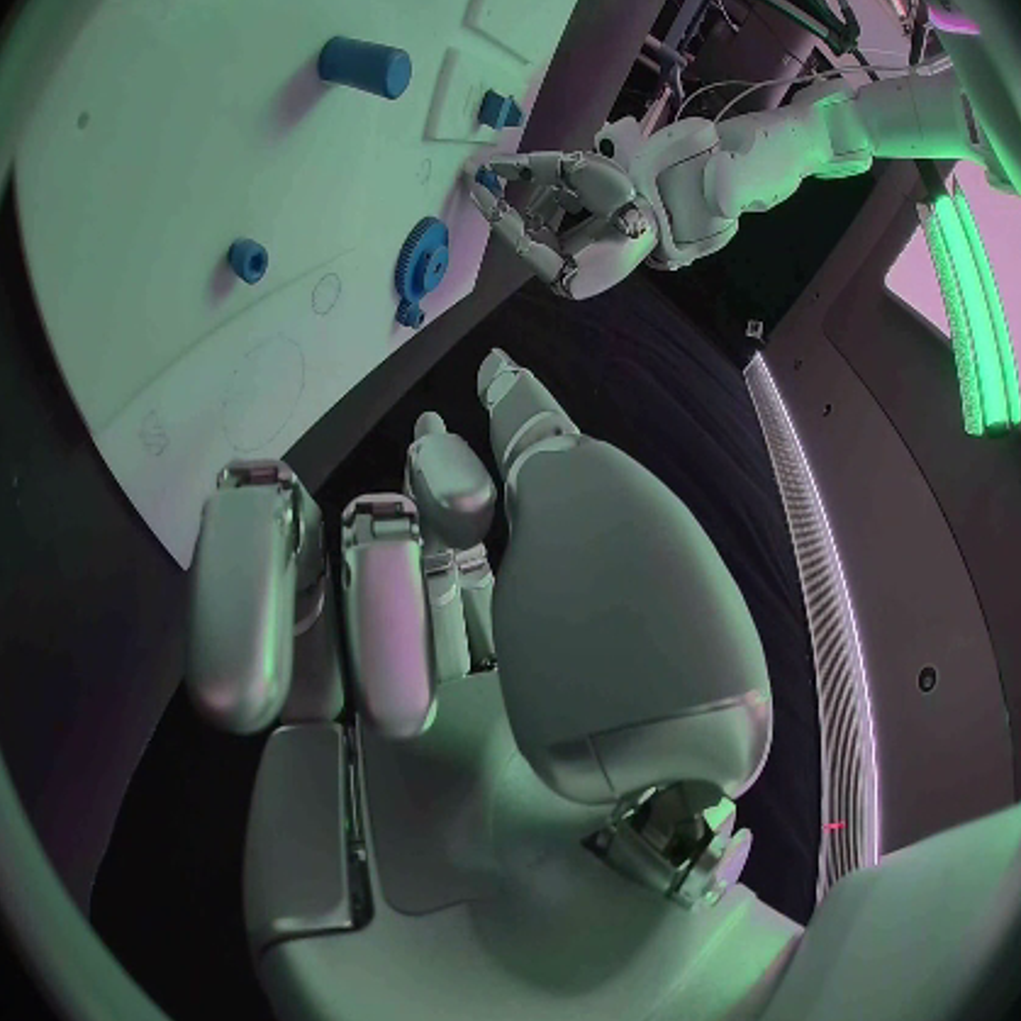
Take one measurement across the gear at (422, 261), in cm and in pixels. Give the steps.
Physical size ≈ 6.2 cm
Edge pixels: (403, 300), (442, 222)
Apparent size = √((442 − 403)² + (300 − 222)²) = 87 px
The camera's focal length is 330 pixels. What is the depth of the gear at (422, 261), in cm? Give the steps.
Distance from the camera = focal length × physical size / apparent size = 330 × 6.2 / 87 = 23.5 cm
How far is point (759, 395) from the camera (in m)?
2.424
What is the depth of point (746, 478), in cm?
153.4
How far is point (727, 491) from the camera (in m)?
1.337
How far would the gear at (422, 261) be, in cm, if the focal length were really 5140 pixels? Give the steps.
Distance from the camera = focal length × physical size / apparent size = 5140 × 6.2 / 87 = 366.3 cm
